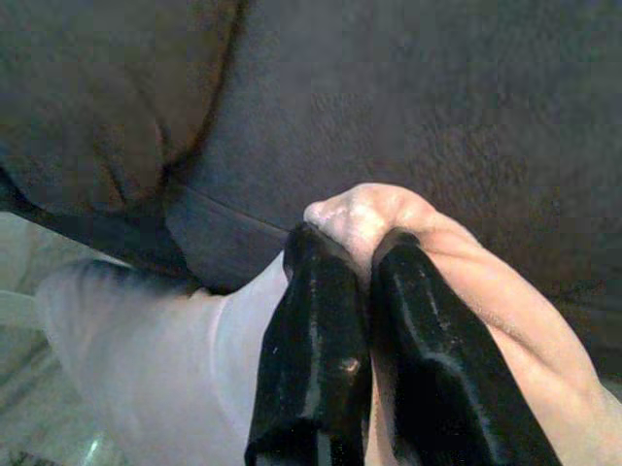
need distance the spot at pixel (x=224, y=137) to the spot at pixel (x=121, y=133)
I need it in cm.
4.8 cm
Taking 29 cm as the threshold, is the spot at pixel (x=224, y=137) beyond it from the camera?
no
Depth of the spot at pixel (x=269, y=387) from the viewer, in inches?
2.3 in
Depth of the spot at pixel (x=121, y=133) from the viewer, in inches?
6.1 in
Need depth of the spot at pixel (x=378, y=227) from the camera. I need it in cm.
9.0 cm
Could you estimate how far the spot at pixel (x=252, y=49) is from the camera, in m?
0.191 m
